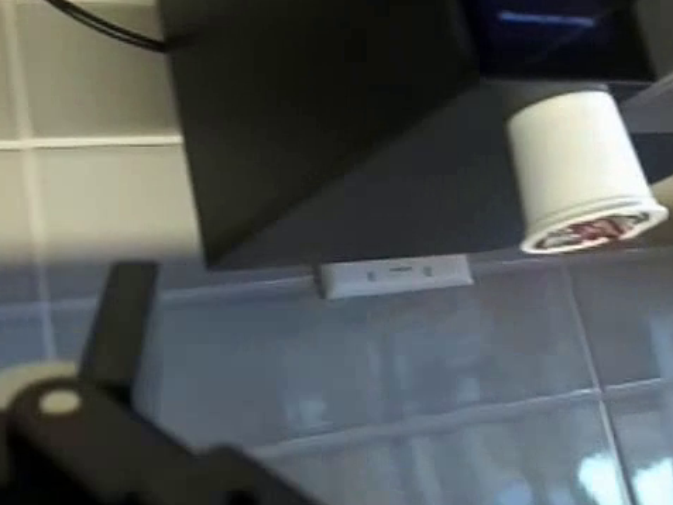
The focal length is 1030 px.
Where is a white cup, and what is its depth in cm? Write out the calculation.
Location: (591, 205)
Edge pixels: (566, 93), (599, 246)
Span in pixels = √((599 - 566)² + (246 - 93)²) = 157 px
True span ≈ 5.3 cm
Depth = focal length × true span / span in pixels = 1030 × 5.3 / 157 = 34.8 cm
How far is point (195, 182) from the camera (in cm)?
50.4
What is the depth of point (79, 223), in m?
0.619
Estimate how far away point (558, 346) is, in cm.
74.1
